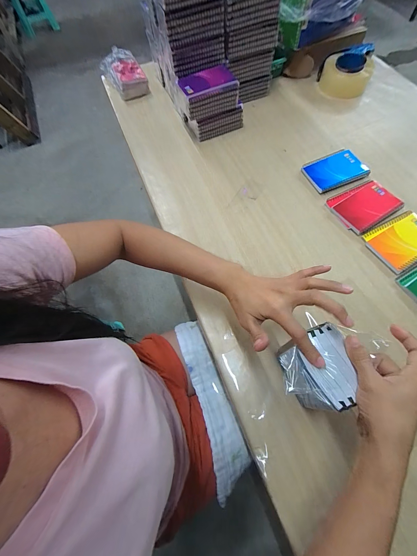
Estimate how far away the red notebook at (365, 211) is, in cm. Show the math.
Edge pixels: (340, 220), (387, 190)
Physical size ~ 12.2 cm
Size in the image = sqrt((387 - 340)**2 + (220 - 190)**2) = 56 px
Focal length ~ 240 px
Distance = focal length * physical size / size in the image = 240 * 12.2 / 56 = 52.3 cm
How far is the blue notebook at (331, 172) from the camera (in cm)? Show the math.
Edge pixels: (309, 181), (360, 160)
Physical size ~ 13.1 cm
Size in the image = sqrt((360 - 309)**2 + (181 - 160)**2) = 55 px
Distance = focal length * physical size / size in the image = 240 * 13.1 / 55 = 57.2 cm
